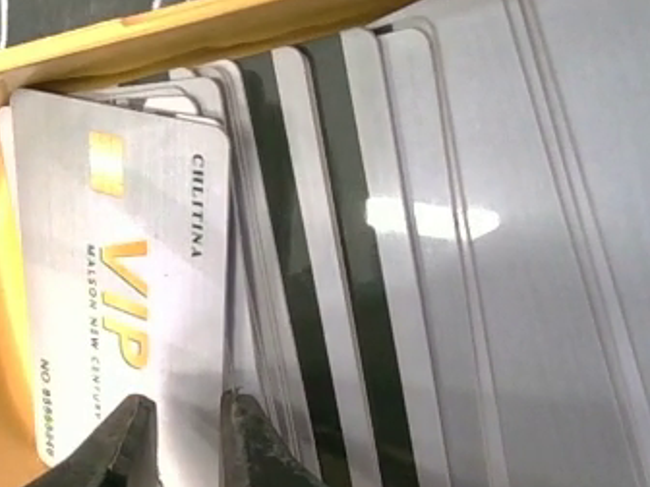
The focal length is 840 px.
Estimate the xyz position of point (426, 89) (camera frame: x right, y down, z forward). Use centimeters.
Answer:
(1.4, -2.2, 12.5)

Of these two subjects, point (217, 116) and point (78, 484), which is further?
point (217, 116)

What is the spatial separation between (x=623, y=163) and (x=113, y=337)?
0.091 m

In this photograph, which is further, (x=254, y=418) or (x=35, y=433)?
(x=35, y=433)

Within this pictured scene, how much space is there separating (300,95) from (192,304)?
41 mm

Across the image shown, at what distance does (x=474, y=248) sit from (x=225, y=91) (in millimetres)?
48

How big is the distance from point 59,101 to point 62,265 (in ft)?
0.099

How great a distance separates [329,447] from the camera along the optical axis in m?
0.143

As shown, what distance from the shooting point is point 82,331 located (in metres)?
0.155

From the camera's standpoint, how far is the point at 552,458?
0.128 meters

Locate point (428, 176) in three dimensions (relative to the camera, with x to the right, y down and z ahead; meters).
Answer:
(0.015, -0.010, 0.127)

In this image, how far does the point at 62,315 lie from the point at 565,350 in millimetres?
90

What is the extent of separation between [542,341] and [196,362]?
0.059 meters

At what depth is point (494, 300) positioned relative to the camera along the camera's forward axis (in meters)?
0.127

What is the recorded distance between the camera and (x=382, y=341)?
136mm

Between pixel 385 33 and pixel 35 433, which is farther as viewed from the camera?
pixel 35 433

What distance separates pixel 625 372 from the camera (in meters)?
0.122

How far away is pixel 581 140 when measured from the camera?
11.9cm

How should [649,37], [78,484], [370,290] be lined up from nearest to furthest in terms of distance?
[78,484] → [649,37] → [370,290]

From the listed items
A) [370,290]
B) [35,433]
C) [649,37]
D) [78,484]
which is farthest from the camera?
[35,433]

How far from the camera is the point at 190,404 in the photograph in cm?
15.0

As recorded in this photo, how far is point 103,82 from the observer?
0.150 meters

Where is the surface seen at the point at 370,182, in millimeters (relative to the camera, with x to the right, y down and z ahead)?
(6, -9, 130)
